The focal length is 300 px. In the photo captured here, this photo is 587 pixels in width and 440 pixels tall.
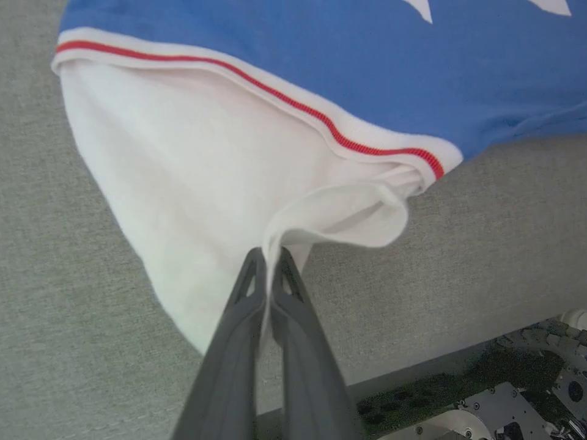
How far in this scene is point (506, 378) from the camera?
0.365m

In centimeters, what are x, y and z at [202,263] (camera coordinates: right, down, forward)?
(-3.7, 1.7, 12.1)

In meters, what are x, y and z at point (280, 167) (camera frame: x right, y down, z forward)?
(-0.006, -0.023, 0.131)

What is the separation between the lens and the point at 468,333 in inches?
6.77

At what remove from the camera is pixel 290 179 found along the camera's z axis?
0.131 meters

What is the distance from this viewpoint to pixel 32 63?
0.391 feet

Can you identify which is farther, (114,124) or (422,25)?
(422,25)

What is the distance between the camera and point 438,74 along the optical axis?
15.1cm

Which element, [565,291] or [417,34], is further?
[565,291]

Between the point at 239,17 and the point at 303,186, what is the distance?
0.266 ft

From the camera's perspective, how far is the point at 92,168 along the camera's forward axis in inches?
4.62

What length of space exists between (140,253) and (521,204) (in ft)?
0.649

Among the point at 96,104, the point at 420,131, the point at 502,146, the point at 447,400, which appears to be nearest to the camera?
the point at 96,104

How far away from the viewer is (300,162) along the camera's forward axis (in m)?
0.134

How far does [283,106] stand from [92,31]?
8.3 centimetres

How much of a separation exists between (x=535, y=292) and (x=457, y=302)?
0.056 metres

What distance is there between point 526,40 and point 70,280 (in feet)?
0.857

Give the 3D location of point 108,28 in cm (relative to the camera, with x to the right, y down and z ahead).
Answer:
(-7.6, -7.9, 11.6)

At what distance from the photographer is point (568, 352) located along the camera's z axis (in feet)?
1.168

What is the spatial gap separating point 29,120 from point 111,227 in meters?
0.056

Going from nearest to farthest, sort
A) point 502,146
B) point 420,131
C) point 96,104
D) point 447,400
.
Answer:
1. point 96,104
2. point 420,131
3. point 502,146
4. point 447,400

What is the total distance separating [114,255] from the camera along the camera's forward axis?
12.2cm

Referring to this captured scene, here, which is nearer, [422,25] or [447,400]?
[422,25]
